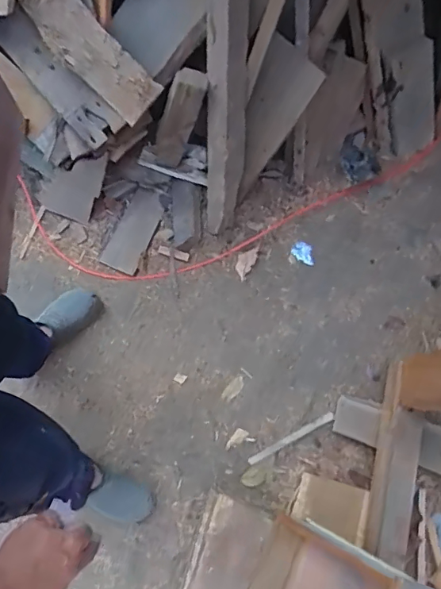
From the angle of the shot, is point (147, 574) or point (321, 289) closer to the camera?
point (147, 574)

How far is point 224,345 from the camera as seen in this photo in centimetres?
131.2

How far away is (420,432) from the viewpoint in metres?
1.16

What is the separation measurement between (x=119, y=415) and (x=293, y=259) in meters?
0.66

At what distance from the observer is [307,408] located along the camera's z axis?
4.175ft

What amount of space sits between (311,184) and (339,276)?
0.29 meters

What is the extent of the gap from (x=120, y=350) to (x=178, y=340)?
6.38 inches

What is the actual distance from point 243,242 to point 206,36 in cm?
54.9

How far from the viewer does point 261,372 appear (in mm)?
1308

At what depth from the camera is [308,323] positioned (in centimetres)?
133.2

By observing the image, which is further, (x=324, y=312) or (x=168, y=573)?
(x=324, y=312)

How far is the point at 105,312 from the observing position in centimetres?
133.0

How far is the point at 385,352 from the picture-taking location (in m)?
1.31

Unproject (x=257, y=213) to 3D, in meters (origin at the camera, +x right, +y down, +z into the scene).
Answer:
(0.111, -0.243, 1.409)

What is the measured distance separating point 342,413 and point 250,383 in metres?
0.26

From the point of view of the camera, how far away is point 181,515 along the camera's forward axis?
1217mm

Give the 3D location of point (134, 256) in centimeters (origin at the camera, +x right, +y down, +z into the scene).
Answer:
(-25.3, -11.3, 137.1)

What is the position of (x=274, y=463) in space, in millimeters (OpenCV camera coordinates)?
(144, 452, 1253)

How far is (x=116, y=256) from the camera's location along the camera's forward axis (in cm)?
137.1

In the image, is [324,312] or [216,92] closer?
[216,92]

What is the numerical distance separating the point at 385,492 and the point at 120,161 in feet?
3.81
